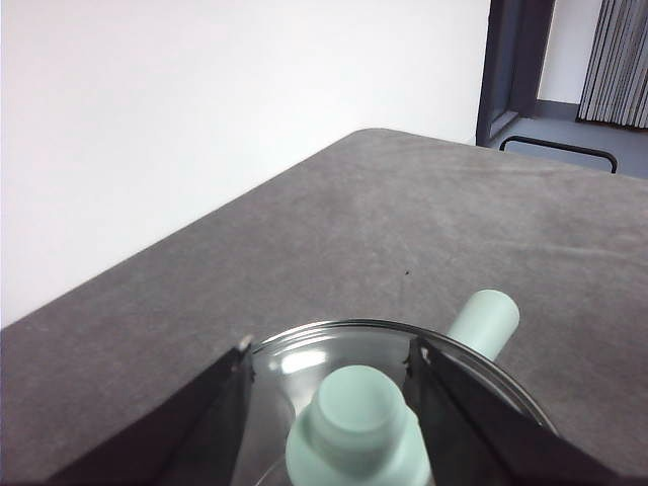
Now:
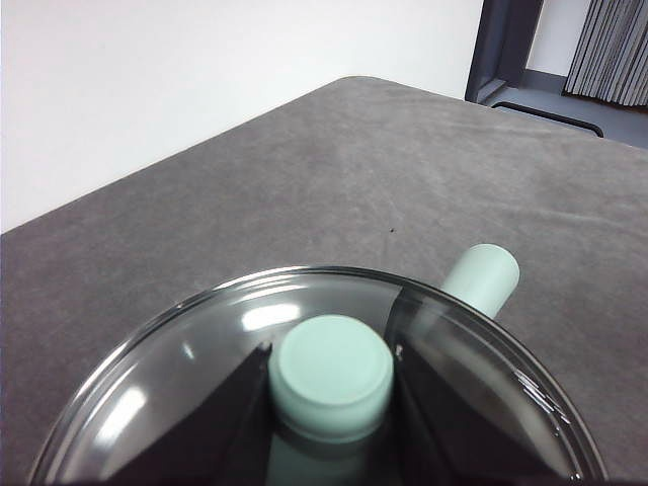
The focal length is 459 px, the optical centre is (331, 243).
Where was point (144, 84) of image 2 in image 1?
[179, 156]
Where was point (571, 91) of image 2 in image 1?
[585, 118]
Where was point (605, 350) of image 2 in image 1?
[612, 377]
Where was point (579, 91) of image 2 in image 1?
[593, 117]
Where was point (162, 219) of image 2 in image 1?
[199, 274]
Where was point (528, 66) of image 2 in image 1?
[539, 97]
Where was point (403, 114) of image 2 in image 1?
[413, 162]
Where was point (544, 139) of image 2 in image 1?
[548, 176]
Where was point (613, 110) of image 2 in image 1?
[629, 134]
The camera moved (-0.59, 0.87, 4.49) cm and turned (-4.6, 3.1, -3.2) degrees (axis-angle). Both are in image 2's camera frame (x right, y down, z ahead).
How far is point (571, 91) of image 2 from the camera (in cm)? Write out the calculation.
Match in image 1: (585, 118)
Lens distortion: small
Corrected for the turn = (585, 118) rotated by (4.6, -3.1, 3.2) degrees = (567, 95)
Disparity in x = 567 − 571 = -4 px, too small to triangulate
Estimated depth ≈ 298.0 cm
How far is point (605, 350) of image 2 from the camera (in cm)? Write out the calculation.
Match in image 1: (612, 377)
Lens distortion: small
Corrected for the turn = (612, 377) rotated by (4.6, -3.1, 3.2) degrees = (567, 348)
Disparity in x = 567 − 605 = -38 px
Pixels from centre = 567 − 331 = 236 px
Depth = (focal length × move right − pixels from centre × move ahead) ÷ disparity = (459 × (-0.59) − 236 × 4.49) ÷ (-38) = (-270.81 − 1059.64) ÷ (-38) = -1330.45 ÷ (-38) = 35.0 cm
